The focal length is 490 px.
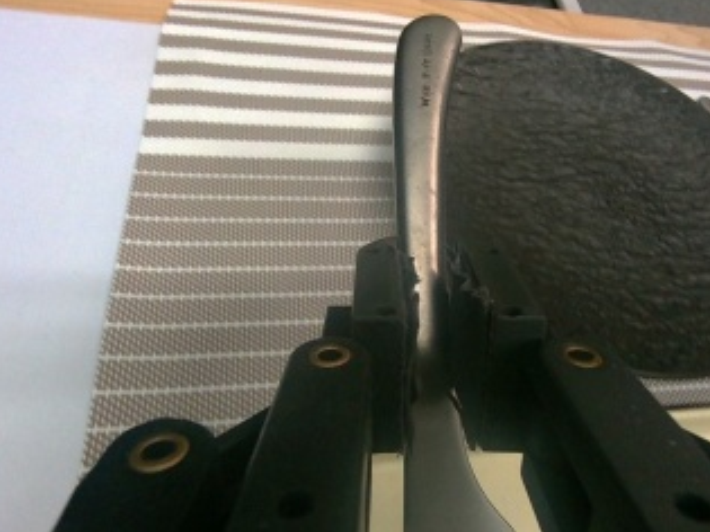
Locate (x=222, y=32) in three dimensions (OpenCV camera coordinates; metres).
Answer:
(-0.078, -0.137, 0.290)

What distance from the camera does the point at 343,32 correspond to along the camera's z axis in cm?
30.8

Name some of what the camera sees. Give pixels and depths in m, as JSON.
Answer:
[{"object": "metal utensil", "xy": [420, 163], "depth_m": 0.106}]

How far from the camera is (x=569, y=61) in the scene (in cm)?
28.5

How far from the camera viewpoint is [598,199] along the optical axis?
0.808 feet

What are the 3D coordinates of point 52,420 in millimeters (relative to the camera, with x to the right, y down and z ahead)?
(-102, 52, 170)

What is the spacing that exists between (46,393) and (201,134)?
134 millimetres

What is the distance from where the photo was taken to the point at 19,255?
7.87 inches

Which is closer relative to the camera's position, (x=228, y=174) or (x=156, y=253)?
(x=156, y=253)

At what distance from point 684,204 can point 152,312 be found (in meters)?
0.27

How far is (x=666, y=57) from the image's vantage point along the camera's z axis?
0.35 metres

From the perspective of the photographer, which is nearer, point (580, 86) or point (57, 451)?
point (57, 451)

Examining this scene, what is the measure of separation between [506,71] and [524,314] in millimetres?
240

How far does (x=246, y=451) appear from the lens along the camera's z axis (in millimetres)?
67

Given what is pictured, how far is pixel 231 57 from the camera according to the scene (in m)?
0.28

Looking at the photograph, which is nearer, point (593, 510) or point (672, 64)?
point (593, 510)

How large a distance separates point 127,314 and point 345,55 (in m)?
0.20

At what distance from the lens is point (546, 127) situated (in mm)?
267
